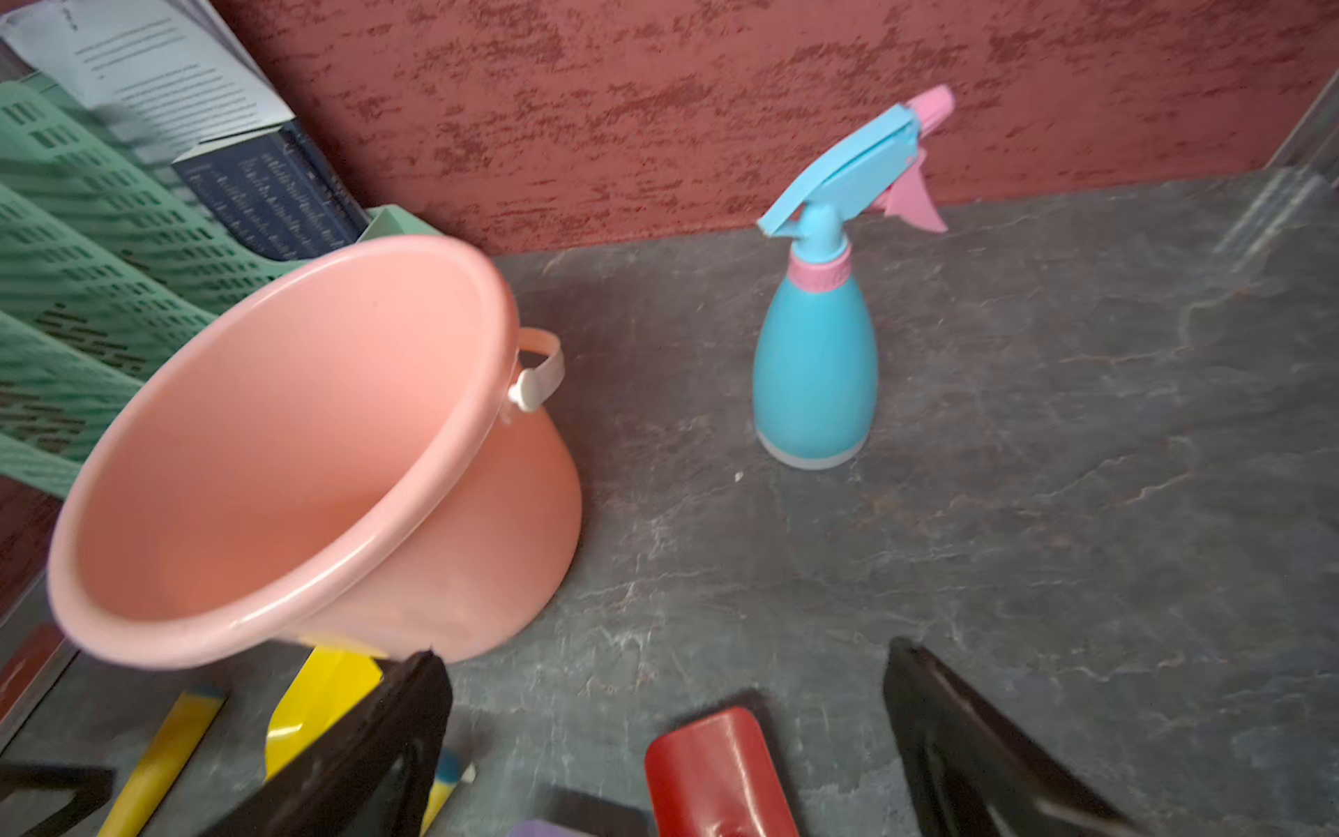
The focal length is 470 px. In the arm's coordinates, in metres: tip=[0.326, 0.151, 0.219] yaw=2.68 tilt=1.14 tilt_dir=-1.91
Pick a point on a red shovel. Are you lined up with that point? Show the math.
Red shovel: pixel (713, 780)
Where the gripper would land if lowered vertically: (755, 755)
Error right in the image ≈ -0.022 m
Error up in the image ≈ -0.009 m
Image right, in the arm's axes = (cos(yaw), sin(yaw)) = (cos(2.68), sin(2.68)) = (-0.895, 0.445)
Image up, in the arm's axes = (-sin(yaw), cos(yaw)) = (-0.445, -0.895)
Move = error right · image right + error up · image up = -0.022 · (-0.895, 0.445) + (-0.009) · (-0.445, -0.895) = (0.024, -0.002) m
Goal = tip + move = (0.326, 0.151) + (0.024, -0.002) = (0.350, 0.149) m
Distance to move = √(0.024² + (-0.002)²) = 0.024 m
Lined up (within 0.02 m)? 0.024 ≥ 0.02, so no
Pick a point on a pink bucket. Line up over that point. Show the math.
Pink bucket: pixel (328, 483)
Where the gripper would land if lowered vertically: (755, 755)
Error right in the image ≈ -0.255 m
Error up in the image ≈ 0.133 m
Image right, in the arm's axes = (cos(yaw), sin(yaw)) = (cos(2.68), sin(2.68)) = (-0.895, 0.445)
Image up, in the arm's axes = (-sin(yaw), cos(yaw)) = (-0.445, -0.895)
Move = error right · image right + error up · image up = -0.255 · (-0.895, 0.445) + 0.133 · (-0.445, -0.895) = (0.169, -0.233) m
Goal = tip + move = (0.326, 0.151) + (0.169, -0.233) = (0.495, -0.082) m
Distance to move = √(0.169² + (-0.233)²) = 0.288 m
Lined up to begin with (within 0.02 m)? 0.288 ≥ 0.02, so no
